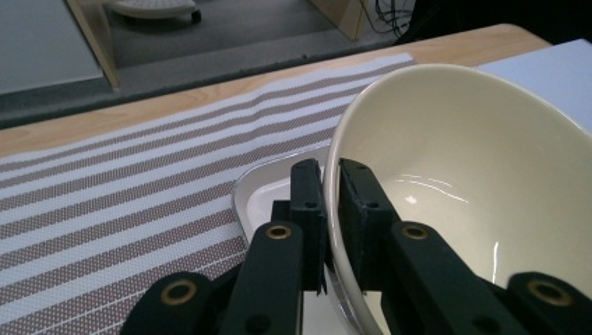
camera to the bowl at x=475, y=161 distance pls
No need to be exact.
Approx. 6 in
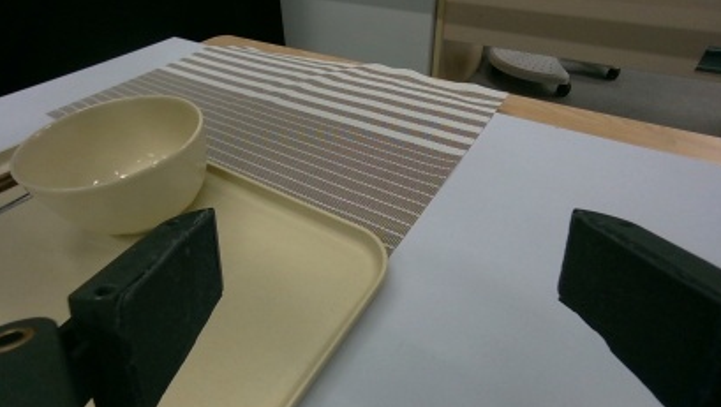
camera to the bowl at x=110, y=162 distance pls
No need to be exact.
Approx. 12 in
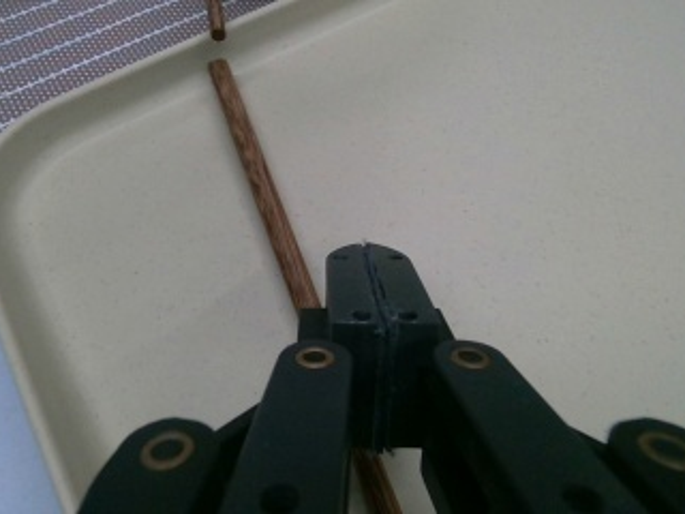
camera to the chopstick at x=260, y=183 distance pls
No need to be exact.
Approx. 5 in
